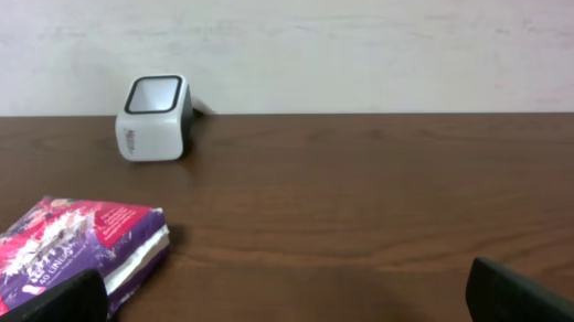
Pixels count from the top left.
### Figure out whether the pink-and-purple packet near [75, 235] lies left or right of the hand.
Easy: left.

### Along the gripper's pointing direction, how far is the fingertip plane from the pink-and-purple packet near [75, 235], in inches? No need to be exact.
Close to 6 inches.

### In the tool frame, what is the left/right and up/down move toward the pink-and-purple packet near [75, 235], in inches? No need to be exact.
It's 6 inches left and 4 inches down.

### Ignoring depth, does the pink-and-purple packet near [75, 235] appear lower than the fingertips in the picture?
No.

